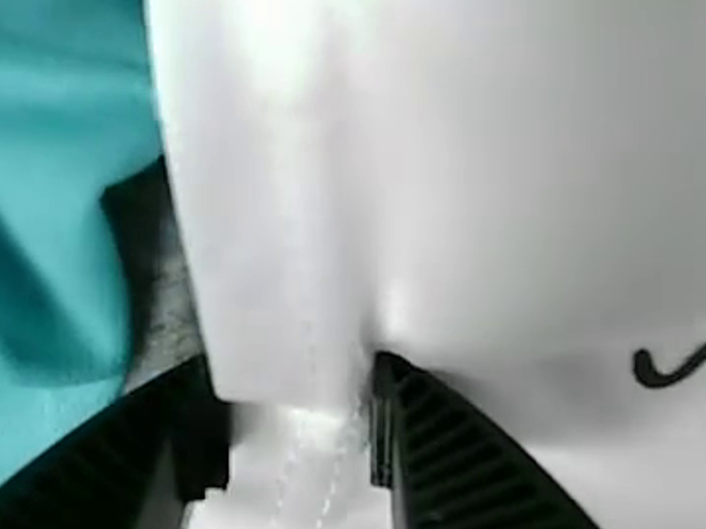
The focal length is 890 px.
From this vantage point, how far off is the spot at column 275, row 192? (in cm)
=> Maybe 10.6 centimeters.
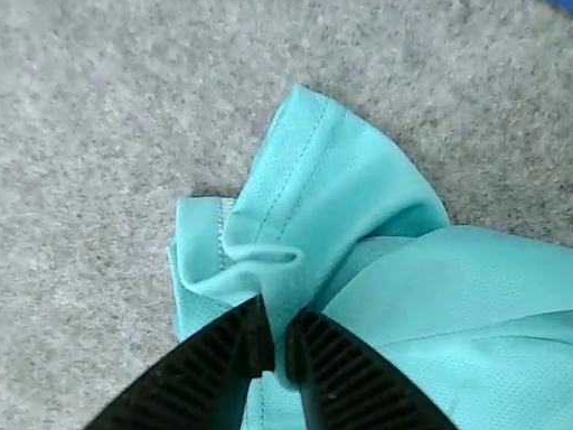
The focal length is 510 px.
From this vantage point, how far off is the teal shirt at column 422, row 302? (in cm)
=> Maybe 14.9 centimeters.
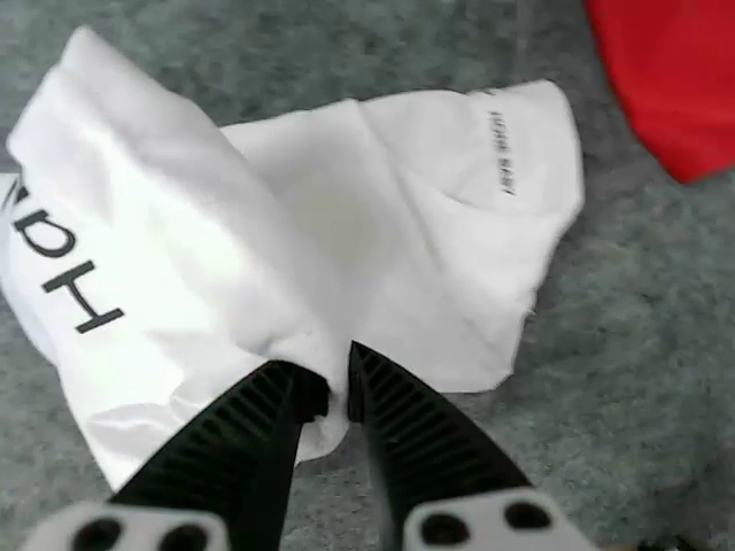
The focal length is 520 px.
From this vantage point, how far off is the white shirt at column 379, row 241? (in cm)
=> Maybe 20.2 centimeters.
